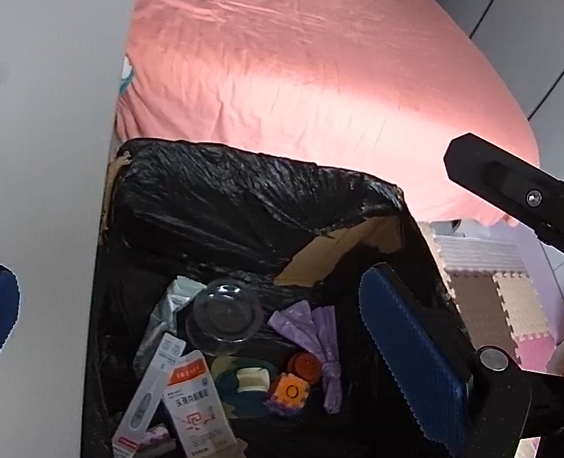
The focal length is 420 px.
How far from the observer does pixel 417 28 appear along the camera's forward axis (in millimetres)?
1445

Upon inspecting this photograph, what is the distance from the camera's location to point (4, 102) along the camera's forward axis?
228mm

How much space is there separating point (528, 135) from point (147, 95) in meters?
1.275

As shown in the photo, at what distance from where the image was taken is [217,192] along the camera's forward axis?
0.425 m

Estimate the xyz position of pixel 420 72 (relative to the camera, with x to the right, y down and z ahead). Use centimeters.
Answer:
(45.1, -46.2, 120.6)

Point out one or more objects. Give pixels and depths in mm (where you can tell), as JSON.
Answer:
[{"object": "clear cup", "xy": [222, 320]}, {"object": "trash bin", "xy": [256, 199], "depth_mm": 442}, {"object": "purple wrapper", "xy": [317, 334], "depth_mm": 550}, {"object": "pink bed", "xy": [291, 46], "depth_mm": 1009}, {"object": "long thin box", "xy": [144, 409], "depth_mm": 384}, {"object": "white sachet", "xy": [199, 400], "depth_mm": 441}]

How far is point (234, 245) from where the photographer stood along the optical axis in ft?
1.664

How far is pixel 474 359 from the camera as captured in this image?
7.9 cm

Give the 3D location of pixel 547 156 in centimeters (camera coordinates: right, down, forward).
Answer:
(142.5, -30.2, 187.4)

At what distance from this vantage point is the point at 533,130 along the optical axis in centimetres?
195.6

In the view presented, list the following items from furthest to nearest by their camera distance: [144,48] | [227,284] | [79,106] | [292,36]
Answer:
[292,36] → [144,48] → [227,284] → [79,106]

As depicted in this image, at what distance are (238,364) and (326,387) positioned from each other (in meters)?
0.117

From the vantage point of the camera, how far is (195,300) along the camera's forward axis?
470 millimetres

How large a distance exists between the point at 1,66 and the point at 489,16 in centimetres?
275.9

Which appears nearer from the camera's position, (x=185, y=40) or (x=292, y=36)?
(x=185, y=40)

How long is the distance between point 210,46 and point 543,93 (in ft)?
6.251

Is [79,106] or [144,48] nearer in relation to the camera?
[79,106]

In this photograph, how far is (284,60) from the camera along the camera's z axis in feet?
3.150
